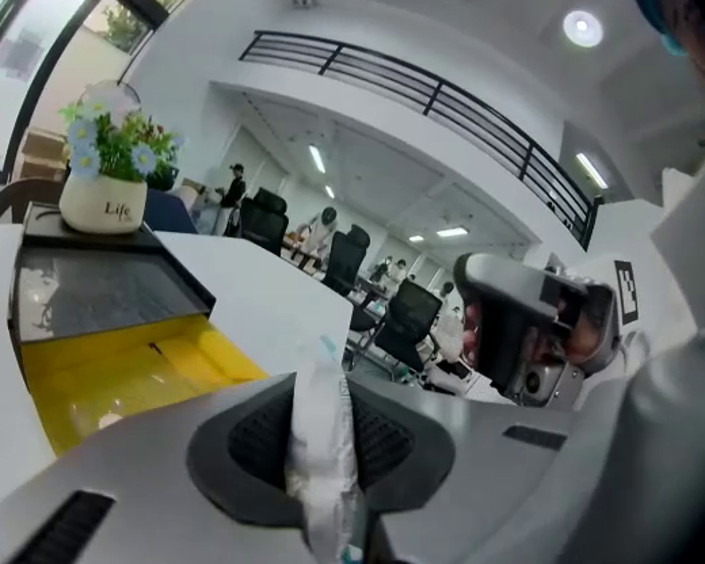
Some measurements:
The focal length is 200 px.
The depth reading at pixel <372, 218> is 5.37 m.
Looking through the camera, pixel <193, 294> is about 0.21 m away.
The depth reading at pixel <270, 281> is 0.59 m.
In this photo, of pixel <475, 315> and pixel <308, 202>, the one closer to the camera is pixel <475, 315>.
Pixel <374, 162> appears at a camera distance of 3.35 m.
